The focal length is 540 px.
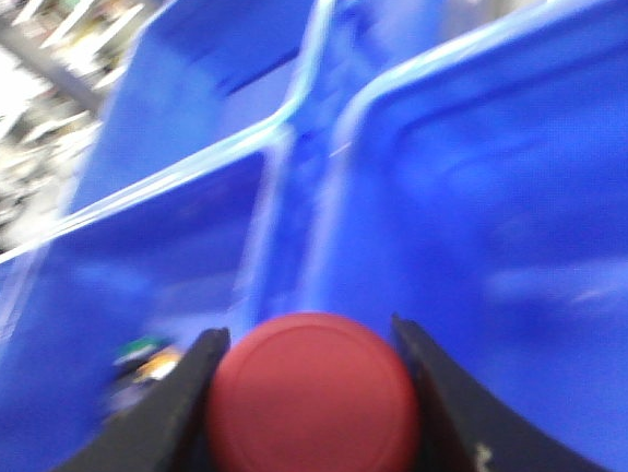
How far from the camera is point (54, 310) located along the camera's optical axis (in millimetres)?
623

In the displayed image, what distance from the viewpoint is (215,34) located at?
0.738m

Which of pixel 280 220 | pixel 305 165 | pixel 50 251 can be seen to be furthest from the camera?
pixel 50 251

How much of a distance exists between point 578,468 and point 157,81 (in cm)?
78.3

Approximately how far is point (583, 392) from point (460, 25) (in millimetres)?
354

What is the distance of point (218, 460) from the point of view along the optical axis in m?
0.083

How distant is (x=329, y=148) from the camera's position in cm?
38.3

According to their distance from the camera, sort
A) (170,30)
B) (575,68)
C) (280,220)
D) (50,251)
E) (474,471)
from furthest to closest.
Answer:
(170,30)
(50,251)
(280,220)
(575,68)
(474,471)

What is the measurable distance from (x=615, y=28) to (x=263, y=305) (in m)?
0.217

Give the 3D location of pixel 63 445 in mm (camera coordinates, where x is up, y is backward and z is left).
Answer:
(-234, -609, 281)

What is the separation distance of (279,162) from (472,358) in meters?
0.180

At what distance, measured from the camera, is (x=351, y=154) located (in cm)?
30.3

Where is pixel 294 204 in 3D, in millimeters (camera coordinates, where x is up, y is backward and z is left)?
(20, -344, 13)

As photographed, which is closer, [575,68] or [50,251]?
[575,68]

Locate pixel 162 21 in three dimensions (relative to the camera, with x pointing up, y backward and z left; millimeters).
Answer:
(299, -739, 211)

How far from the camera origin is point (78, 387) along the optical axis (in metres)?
0.630

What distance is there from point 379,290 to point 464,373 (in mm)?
208

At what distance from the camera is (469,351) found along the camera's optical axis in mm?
356

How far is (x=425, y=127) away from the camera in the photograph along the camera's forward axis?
32.1 cm

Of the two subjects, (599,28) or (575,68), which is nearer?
(599,28)

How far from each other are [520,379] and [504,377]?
1.0 centimetres

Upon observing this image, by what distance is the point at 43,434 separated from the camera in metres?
0.595

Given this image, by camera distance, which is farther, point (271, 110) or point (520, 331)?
point (271, 110)
